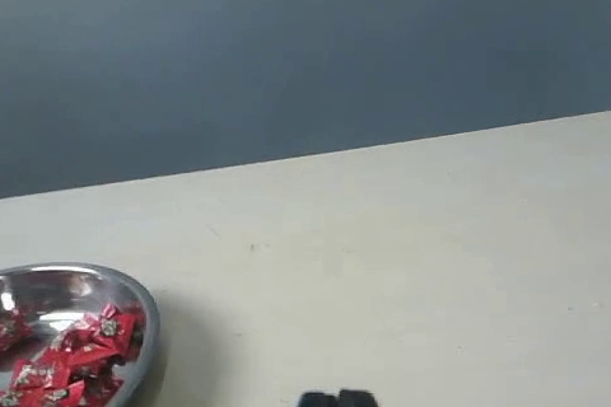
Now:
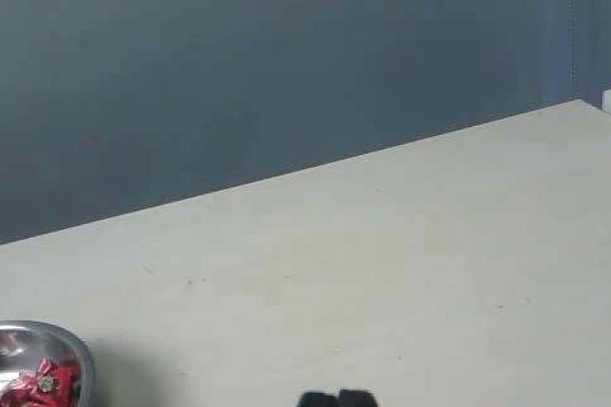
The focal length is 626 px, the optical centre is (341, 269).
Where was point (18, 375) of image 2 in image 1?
[83, 316]
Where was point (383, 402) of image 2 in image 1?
[436, 390]
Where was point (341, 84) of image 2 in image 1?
[423, 63]
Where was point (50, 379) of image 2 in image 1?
[113, 324]
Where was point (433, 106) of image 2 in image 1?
[514, 94]
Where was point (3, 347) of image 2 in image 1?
[71, 288]
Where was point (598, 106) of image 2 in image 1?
out of view
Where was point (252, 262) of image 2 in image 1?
[315, 234]
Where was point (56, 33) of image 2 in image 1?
out of view
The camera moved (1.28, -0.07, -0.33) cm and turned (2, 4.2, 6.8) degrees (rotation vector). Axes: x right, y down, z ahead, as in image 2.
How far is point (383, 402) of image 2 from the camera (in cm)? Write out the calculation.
Match in image 1: (436, 390)
Lens distortion: small
Without the rotation = (436, 390) rotated by (-2, -4.2, -6.8) degrees = (405, 402)
Shift in x = 405 - 383 = 22 px
Pixels from centre = 405 - 341 = 64 px
Depth = (focal length * move right - pixels from centre * move ahead) / shift = (626 * 1.28 - 64 * (-0.33)) / 22 = (801.28 - (-21.12)) / 22 = 822.4 / 22 = 37.4 cm
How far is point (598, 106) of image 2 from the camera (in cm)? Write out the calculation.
Match in image 1: out of view, so can't triangulate
Depth ~ 75.3 cm
